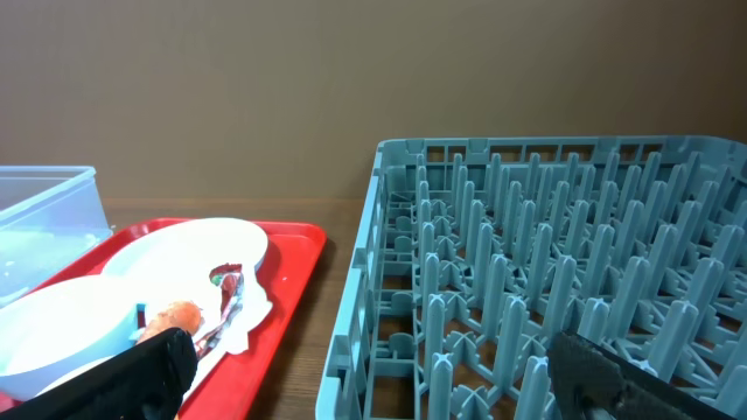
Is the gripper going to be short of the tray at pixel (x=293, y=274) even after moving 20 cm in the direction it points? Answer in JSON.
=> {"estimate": true}
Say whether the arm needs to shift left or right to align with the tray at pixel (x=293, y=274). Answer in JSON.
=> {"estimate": "left"}
